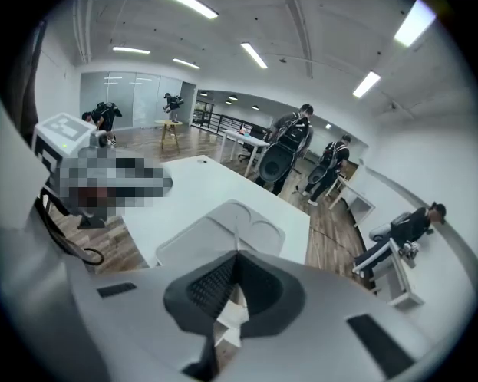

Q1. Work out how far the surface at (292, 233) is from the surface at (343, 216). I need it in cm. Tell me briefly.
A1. Somewhere around 323.3 centimeters.

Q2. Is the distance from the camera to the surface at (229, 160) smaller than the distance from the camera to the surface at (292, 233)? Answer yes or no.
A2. no

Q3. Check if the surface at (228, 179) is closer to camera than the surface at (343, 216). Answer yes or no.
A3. yes

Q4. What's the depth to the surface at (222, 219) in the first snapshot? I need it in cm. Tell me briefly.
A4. It's roughly 27.3 centimeters from the lens.

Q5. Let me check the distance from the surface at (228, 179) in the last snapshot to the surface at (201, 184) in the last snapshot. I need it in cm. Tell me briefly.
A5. It comes to 15.7 centimeters.

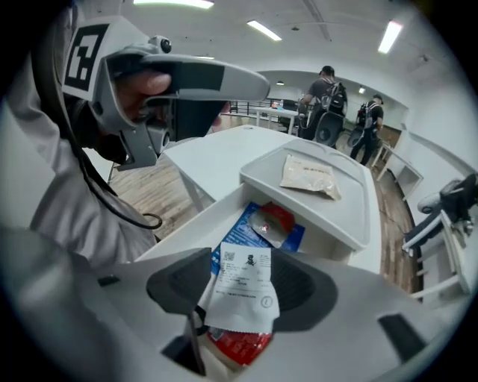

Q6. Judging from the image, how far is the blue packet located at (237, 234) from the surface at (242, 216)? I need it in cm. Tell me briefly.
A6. It's about 2.9 centimeters.

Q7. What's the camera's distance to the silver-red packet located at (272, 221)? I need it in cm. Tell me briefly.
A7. 15.9 centimeters, roughly.

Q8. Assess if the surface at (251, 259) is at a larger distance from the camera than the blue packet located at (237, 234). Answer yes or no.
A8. no

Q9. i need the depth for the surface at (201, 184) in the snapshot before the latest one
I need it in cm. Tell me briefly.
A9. I'd estimate 52.1 centimeters.

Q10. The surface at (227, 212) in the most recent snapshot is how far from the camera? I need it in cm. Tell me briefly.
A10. It's roughly 17.3 centimeters from the lens.

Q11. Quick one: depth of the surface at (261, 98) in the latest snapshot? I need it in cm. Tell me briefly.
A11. The camera is 8.0 centimeters from the surface at (261, 98) in the latest snapshot.

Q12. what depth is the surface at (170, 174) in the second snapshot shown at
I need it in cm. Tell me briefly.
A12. Looks like 162.4 centimeters.

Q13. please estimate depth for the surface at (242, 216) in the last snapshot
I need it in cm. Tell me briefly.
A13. Around 17.8 centimeters.

